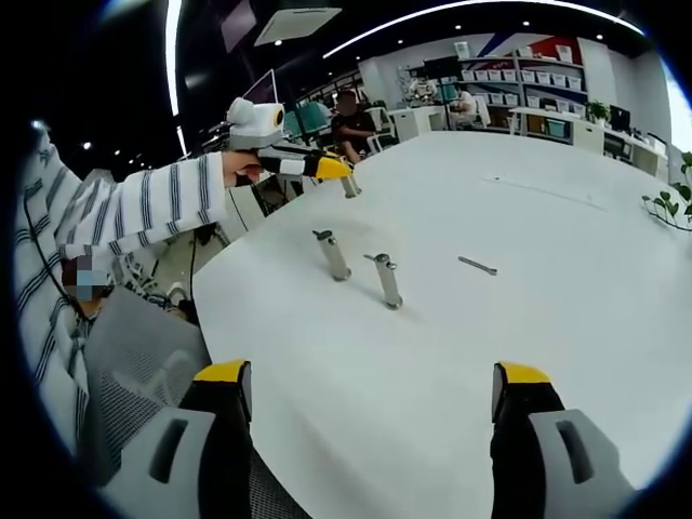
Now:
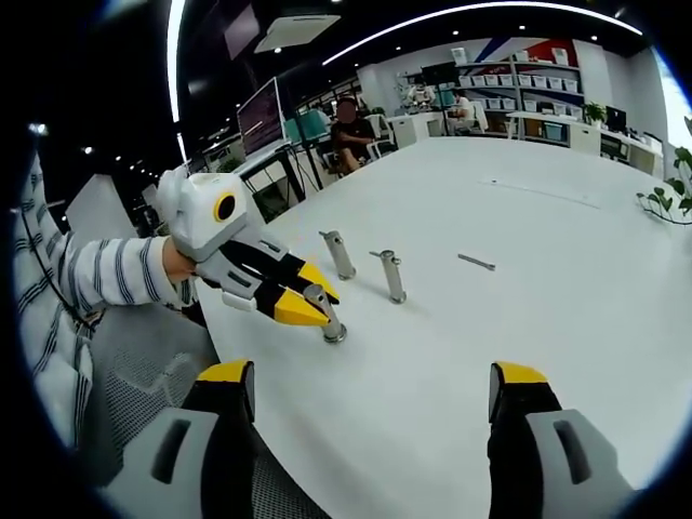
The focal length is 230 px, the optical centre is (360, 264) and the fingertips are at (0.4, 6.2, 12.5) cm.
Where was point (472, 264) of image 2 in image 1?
[472, 267]
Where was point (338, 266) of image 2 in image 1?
[332, 267]
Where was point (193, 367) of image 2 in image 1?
[189, 365]
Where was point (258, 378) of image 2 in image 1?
[254, 380]
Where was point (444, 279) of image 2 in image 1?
[443, 283]
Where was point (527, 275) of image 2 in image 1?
[530, 279]
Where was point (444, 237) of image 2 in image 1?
[445, 236]
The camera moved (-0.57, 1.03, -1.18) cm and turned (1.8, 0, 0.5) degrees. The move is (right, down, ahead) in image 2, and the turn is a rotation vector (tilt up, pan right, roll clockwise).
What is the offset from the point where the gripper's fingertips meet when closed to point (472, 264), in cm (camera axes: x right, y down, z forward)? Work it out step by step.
In image 1: (472, 267)
Lens distortion: small
Without the rotation = (472, 267) rotated by (-1.8, 0, -0.5) degrees = (472, 273)
Shift in y = 273 - 264 = 9 px, too small to triangulate
Depth by eye ≈ 26.0 cm
Right of the camera ≈ 13.7 cm
Down from the camera ≈ -0.1 cm
From the fingertips = (right, down, depth) - fingertips = (13.7, -0.1, 26.0) - (0.4, 6.2, 12.5) = (13.3, -6.3, 13.5) cm
Is that point where the fingertips would close? no
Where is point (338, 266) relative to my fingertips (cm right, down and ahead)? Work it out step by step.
In image 1: (332, 267)
Lens distortion: small
Without the rotation = (332, 267) rotated by (-1.8, 0, -0.5) degrees = (332, 274)
Shift in y = 274 - 266 = 8 px, too small to triangulate
Depth by eye ≈ 29.8 cm
Right of the camera = (x - centre x) · depth / focal length = (338 - 360) · 29.8 / 230 = -2.9 cm
Down from the camera = (y - centre y) · depth / focal length = (266 - 264) · 29.8 / 230 = 0.3 cm
From the fingertips = (right, down, depth) - fingertips = (-2.9, 0.3, 29.8) - (0.4, 6.2, 12.5) = (-3.3, -5.9, 17.3) cm
Is that point where the fingertips would close? no
